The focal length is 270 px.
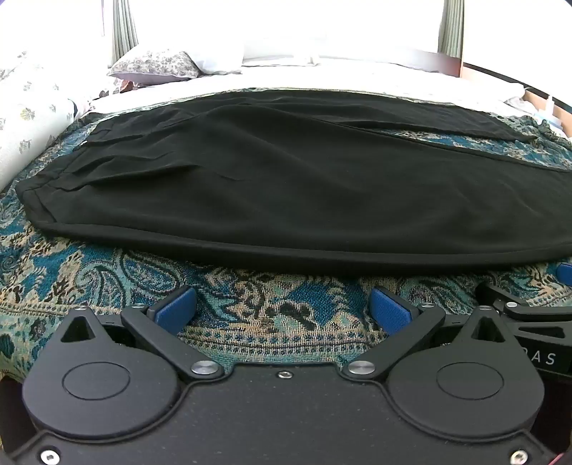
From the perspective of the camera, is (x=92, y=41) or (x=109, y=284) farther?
(x=92, y=41)

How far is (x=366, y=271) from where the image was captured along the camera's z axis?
0.155m

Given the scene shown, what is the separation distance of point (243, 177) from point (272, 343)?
0.502 ft

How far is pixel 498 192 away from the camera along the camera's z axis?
0.229 m

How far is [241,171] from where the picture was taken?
244 mm

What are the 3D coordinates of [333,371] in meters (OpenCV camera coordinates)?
(0.012, 0.036, 0.057)

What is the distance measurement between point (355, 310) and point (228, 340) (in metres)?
0.070

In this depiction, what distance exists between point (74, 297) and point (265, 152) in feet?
0.696

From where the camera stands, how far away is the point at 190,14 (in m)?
1.223

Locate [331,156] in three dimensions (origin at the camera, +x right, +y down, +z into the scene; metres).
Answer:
(0.049, -0.071, 0.270)

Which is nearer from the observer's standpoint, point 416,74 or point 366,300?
point 366,300

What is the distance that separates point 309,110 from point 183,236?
1.007ft

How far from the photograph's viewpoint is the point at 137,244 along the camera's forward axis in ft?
0.561

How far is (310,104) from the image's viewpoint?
1.346 feet

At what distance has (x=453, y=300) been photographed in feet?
0.475

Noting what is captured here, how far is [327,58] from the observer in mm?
1437

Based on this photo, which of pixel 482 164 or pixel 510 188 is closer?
pixel 510 188

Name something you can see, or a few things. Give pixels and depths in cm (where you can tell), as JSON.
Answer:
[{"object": "teal paisley bedspread", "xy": [250, 297], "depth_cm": 14.9}, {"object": "patterned pillow", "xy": [157, 66], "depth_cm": 88.2}, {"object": "floral bolster", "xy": [32, 118]}]
